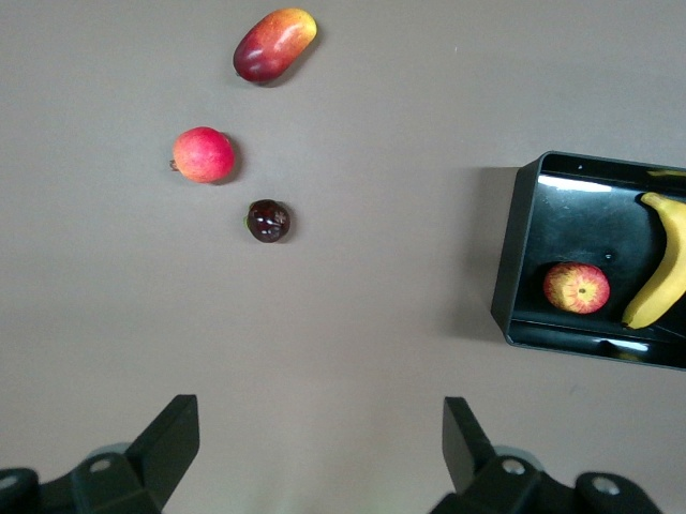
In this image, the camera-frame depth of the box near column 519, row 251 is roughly 0.512 metres.
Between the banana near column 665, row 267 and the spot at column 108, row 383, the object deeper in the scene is the spot at column 108, row 383.
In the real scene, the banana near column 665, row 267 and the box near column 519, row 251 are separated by 0.238 metres, point to point.
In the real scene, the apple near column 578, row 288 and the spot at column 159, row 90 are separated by 0.648 metres, point to point.
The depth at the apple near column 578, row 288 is 0.543 metres.
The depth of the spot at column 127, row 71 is 0.601 metres.
